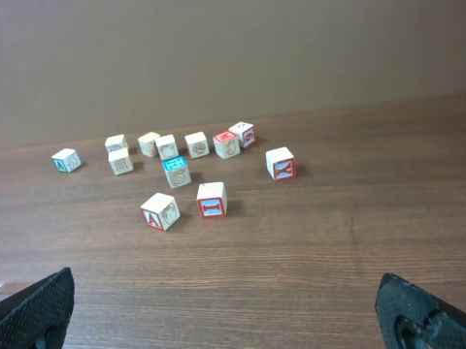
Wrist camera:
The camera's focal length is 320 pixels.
1. From where this photo was taken, how far away is the pale cube located at 281,159, in meters?
0.40 m
2. Before the grasp: does the pale cube located at 281,159 fit within a 0.015 m grip aperture?
no
3. Quick one: depth of the cat cube located at 67,161, in meters?
0.53 m
